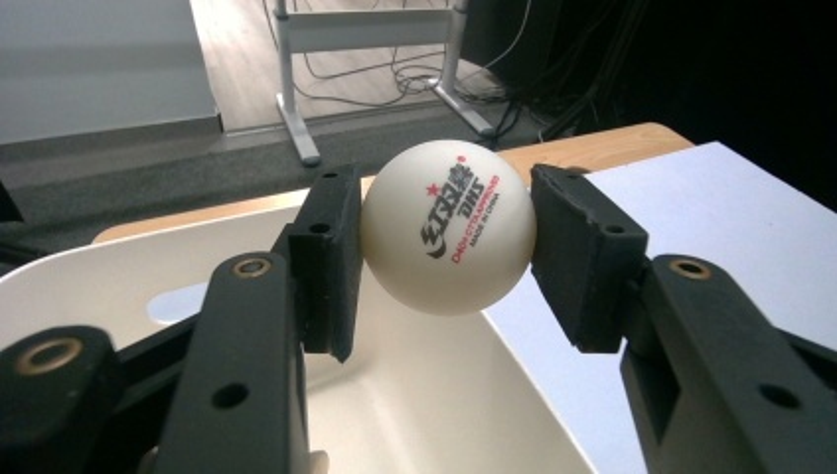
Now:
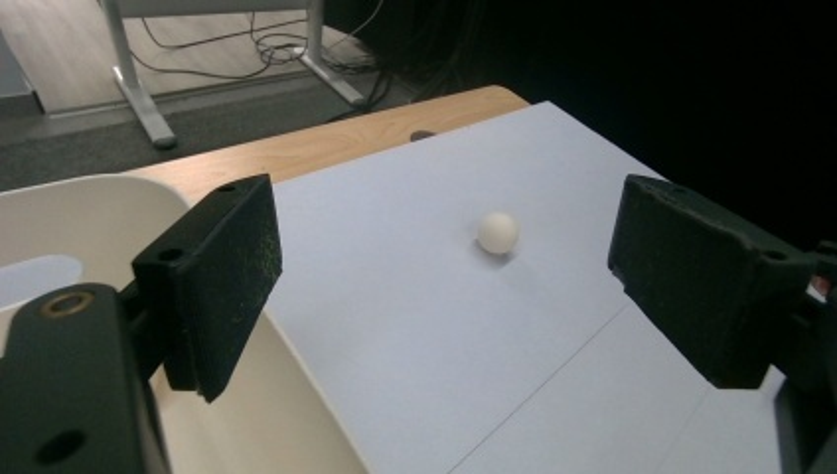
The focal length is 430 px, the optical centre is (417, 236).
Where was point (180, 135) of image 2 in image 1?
[324, 155]
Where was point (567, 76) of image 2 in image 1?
[724, 112]
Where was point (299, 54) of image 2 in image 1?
[433, 85]
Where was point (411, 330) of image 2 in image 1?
[575, 373]
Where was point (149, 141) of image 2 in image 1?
[298, 159]
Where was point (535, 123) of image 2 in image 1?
[705, 165]
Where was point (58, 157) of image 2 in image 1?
[229, 168]
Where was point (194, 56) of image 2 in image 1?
[341, 85]
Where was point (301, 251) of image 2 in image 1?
hidden
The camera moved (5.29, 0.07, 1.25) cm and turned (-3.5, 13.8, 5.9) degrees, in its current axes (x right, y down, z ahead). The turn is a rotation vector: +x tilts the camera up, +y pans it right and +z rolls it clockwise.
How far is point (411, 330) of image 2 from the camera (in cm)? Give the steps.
In image 1: (575, 373)
Lens distortion: small
Corrected for the turn = (575, 373) rotated by (3.5, -13.8, -5.9) degrees = (474, 327)
Shift in x = 474 - 411 = 63 px
Pixels from centre = 474 - 417 = 57 px
Depth = (focal length * move right - pixels from centre * move ahead) / shift = (430 * 5.29 - 57 * 1.25) / 63 = (2274.7 - 71.25) / 63 = 2203.45 / 63 = 35.0 cm
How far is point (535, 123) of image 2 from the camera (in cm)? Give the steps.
In image 1: (705, 165)
Lens distortion: small
Corrected for the turn = (705, 165) rotated by (3.5, -13.8, -5.9) degrees = (568, 126)
Shift in x = 568 - 535 = 33 px
Pixels from centre = 568 - 417 = 151 px
Depth = (focal length * move right - pixels from centre * move ahead) / shift = (430 * 5.29 - 151 * 1.25) / 33 = (2274.7 - 188.75) / 33 = 2085.95 / 33 = 63.2 cm
